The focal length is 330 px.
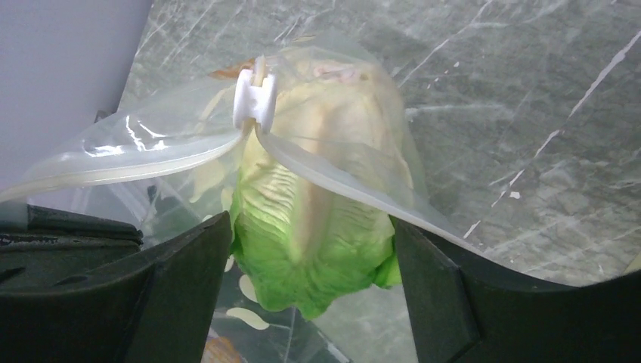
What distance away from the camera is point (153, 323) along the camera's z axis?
3.22 inches

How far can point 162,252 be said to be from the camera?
9.6 centimetres

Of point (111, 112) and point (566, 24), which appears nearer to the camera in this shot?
point (566, 24)

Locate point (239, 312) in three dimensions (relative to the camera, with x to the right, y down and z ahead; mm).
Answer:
(-115, 176, 435)

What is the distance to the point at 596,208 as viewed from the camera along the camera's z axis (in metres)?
0.26

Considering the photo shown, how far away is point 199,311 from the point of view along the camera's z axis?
0.11 m

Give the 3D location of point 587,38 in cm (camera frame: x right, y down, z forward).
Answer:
(20.6, -11.2, 25.5)

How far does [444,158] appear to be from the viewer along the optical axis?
0.31 metres

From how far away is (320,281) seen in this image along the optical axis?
15.0cm

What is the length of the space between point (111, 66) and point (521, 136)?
1.815ft

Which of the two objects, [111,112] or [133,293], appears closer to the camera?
[133,293]

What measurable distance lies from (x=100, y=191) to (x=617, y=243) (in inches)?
27.01

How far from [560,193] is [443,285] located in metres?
0.25

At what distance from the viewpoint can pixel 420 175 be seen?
0.32 metres

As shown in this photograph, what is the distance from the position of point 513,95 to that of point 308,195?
9.23 inches

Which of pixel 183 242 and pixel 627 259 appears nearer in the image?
pixel 183 242

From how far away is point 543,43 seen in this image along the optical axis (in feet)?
0.88

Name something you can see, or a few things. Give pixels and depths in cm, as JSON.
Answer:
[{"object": "green leafy lettuce", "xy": [309, 197], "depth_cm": 13.9}]
